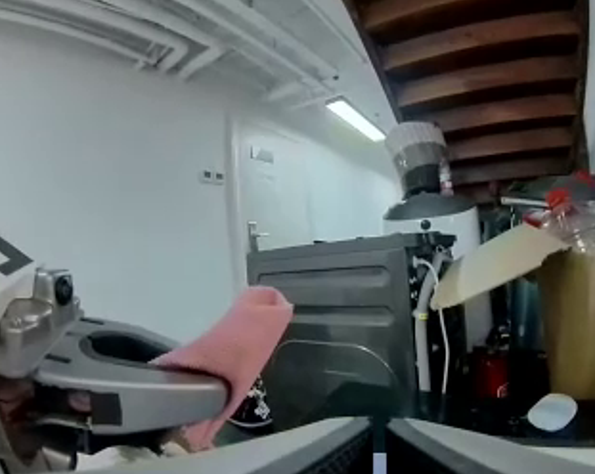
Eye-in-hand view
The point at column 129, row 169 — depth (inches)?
~73.0 inches
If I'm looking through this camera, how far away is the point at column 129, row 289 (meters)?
~1.776 meters
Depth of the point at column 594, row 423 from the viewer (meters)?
~0.205 meters
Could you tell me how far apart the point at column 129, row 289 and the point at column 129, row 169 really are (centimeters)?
~74.5 centimeters
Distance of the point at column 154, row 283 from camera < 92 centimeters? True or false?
False
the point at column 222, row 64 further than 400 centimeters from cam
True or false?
False
